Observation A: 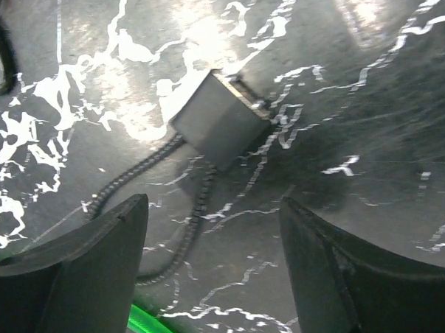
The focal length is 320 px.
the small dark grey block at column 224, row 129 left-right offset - 0.005 m right.
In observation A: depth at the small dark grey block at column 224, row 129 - 0.138 m.
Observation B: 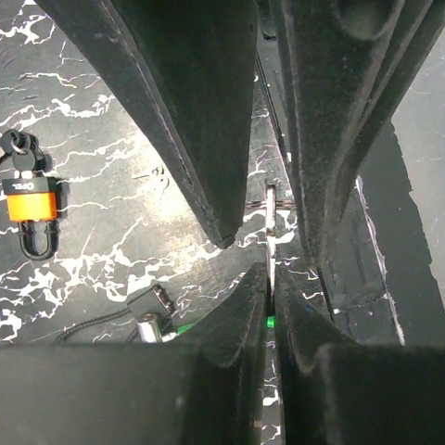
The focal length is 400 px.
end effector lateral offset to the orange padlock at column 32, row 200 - 0.235 m left.
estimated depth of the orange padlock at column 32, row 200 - 0.387 m.
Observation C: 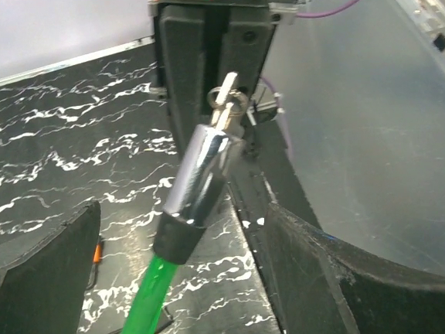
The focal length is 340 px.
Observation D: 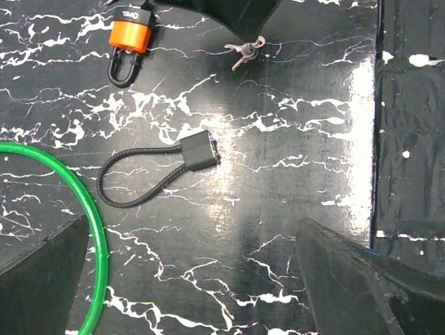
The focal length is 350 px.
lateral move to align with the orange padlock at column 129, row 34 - 0.069 m left.
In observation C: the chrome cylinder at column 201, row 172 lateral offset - 0.009 m right.
